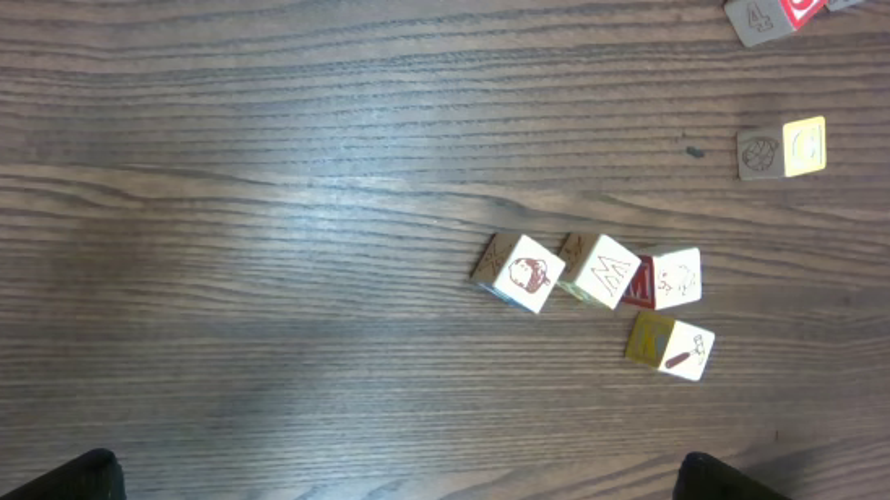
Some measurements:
the hammer block @ <671, 343> - width (inches):
1.1
the hammer block @ <671, 343> camera range (inches):
11.5
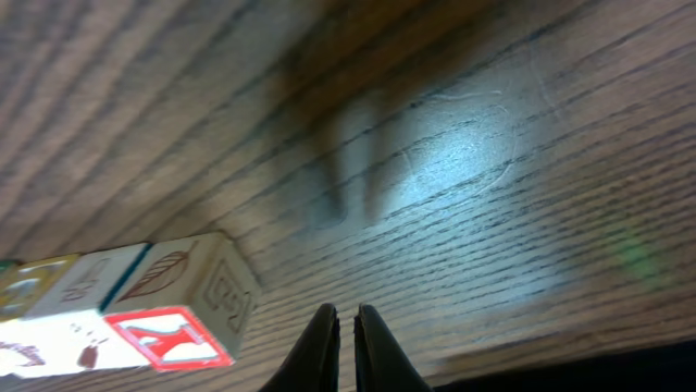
the leaf-marked block @ <179, 309> - width (inches):
1.7
the leaf-marked block @ <179, 309> camera range (inches):
3.7
